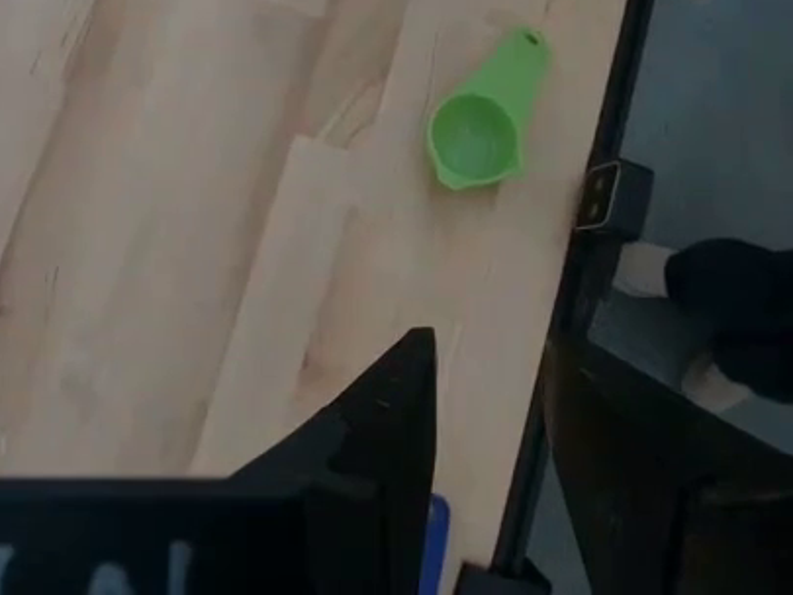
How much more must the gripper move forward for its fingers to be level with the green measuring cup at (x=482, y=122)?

roughly 31.8 centimetres

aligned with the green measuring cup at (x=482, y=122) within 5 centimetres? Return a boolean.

true

